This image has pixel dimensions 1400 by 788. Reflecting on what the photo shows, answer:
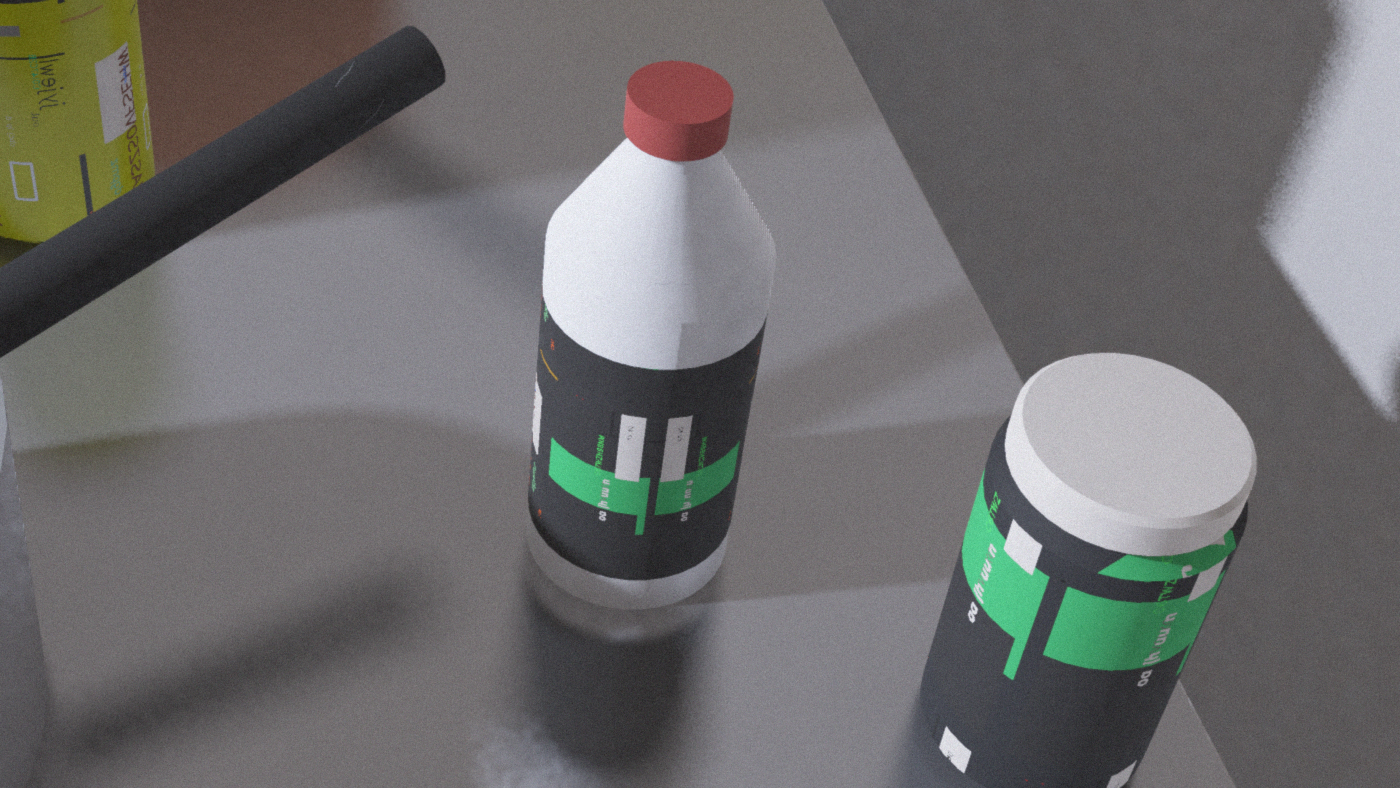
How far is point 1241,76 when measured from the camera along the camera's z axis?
1.05 m

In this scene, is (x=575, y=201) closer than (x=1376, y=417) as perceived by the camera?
Yes

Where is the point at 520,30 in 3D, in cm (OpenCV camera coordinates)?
(-8.1, -16.4, 88.7)

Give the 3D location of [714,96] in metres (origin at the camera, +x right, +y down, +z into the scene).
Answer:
(0.004, -0.083, 0.549)

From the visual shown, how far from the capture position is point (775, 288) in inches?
30.60

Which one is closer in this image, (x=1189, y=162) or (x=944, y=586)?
(x=944, y=586)

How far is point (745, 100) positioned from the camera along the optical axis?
867 millimetres

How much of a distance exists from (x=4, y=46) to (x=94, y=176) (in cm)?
6.6

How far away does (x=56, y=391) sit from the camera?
2.280 feet

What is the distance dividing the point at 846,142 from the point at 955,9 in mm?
599

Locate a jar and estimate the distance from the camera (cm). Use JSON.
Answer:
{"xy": [1086, 572], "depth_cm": 53.3}

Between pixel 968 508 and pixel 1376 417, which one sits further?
pixel 1376 417

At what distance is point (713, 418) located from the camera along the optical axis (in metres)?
0.60

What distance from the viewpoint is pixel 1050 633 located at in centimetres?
55.4

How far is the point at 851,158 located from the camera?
84.5 centimetres

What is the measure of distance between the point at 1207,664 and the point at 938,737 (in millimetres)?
584

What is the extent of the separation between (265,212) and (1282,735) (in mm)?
634

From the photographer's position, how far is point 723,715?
0.62 metres
